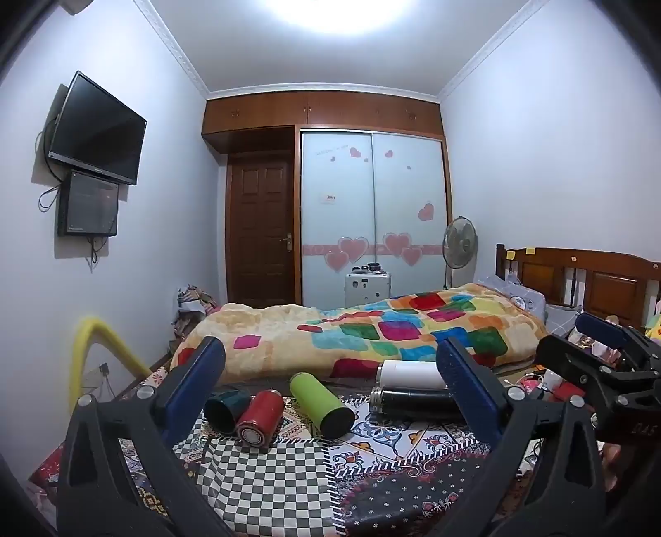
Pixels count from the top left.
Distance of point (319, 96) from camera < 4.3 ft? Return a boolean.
False
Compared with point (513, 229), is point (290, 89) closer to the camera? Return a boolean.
False
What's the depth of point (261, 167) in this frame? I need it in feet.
9.3
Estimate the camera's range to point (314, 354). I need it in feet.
2.3
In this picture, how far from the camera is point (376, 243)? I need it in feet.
7.7
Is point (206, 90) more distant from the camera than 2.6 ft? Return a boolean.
True
